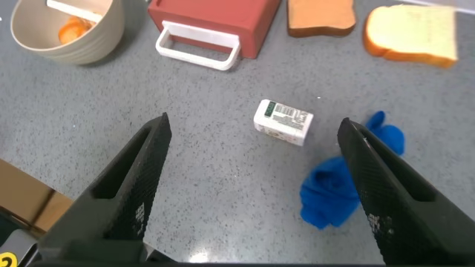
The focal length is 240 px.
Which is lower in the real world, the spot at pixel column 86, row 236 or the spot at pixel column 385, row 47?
The spot at pixel column 385, row 47.
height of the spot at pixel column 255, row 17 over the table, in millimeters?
81 millimeters.
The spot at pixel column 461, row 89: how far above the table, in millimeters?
0 millimeters.
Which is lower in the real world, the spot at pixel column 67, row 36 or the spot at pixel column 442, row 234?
The spot at pixel column 67, row 36.
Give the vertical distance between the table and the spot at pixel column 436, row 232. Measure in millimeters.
294 millimeters.
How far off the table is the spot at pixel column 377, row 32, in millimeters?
23 millimeters.
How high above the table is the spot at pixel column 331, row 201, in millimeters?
51 millimeters.
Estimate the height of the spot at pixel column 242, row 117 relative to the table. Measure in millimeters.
0 millimeters.
